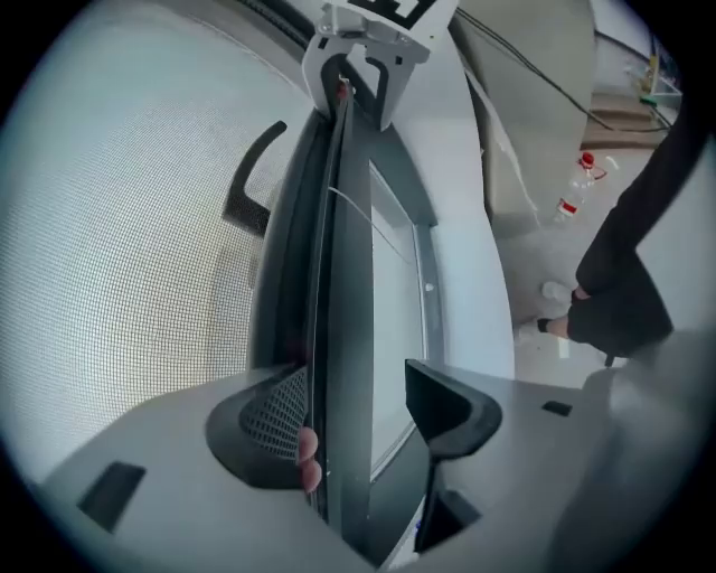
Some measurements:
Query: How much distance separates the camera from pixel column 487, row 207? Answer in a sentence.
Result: It's about 663 millimeters away.
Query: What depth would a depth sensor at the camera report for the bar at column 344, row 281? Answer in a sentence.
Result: I'd estimate 120 millimeters.
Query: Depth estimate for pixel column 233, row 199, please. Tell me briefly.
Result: Close to 111 millimeters.
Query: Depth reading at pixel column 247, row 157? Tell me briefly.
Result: About 117 millimeters from the camera.
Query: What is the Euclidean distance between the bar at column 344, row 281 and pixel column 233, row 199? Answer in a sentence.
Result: I'd say 114 millimeters.
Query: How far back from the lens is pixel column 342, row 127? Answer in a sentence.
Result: Pixel column 342, row 127 sits about 155 millimeters away.
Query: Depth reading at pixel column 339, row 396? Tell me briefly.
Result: 102 millimeters or so.
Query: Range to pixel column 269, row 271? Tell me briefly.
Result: About 101 millimeters.
